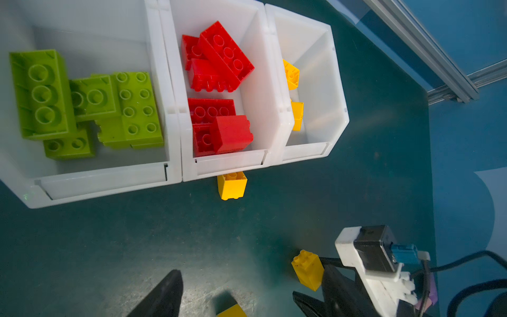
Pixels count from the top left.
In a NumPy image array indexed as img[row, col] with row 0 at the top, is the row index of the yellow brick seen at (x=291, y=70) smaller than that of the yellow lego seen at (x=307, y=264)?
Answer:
yes
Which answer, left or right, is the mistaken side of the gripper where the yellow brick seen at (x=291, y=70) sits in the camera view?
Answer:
left
